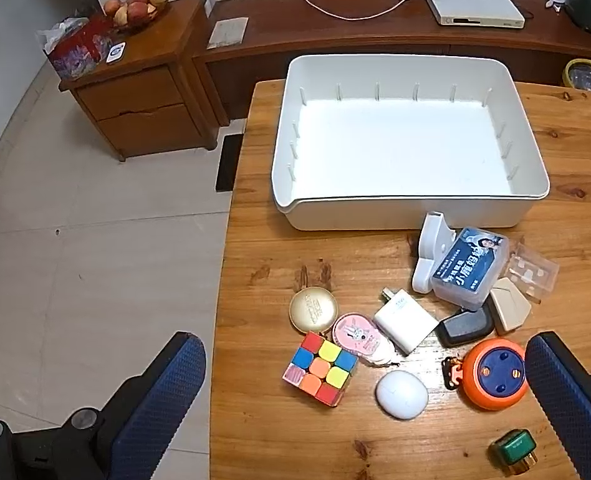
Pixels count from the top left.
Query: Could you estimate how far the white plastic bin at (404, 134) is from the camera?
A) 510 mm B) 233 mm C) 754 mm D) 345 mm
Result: A)
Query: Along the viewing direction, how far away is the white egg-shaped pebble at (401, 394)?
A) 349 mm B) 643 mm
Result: A)
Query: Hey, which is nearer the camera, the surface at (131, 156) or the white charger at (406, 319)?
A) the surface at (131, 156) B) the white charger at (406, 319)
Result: B)
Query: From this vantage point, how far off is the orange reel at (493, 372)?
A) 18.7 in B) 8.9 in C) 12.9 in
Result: C)
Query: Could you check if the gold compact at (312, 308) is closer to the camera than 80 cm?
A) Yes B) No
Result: A)
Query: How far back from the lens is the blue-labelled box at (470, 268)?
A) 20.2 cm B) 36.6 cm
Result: B)
